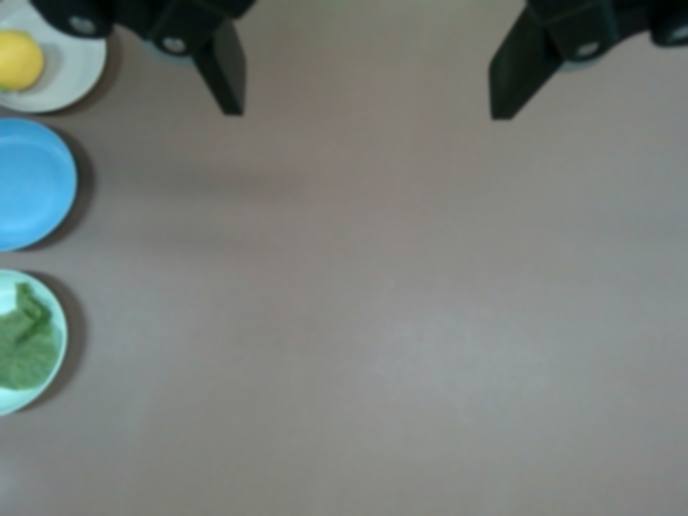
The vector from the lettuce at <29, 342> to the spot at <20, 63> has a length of 40 centimetres.
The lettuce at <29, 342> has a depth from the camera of 58 centimetres.
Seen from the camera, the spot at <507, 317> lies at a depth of 62 centimetres.
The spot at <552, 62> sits 12 centimetres from the camera.
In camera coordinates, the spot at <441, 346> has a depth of 61 centimetres.
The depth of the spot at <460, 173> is 65 centimetres.
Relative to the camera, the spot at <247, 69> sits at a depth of 66 centimetres.
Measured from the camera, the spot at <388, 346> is 61 centimetres away.
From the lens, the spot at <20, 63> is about 60 centimetres away.
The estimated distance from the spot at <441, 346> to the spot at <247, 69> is 52 centimetres.
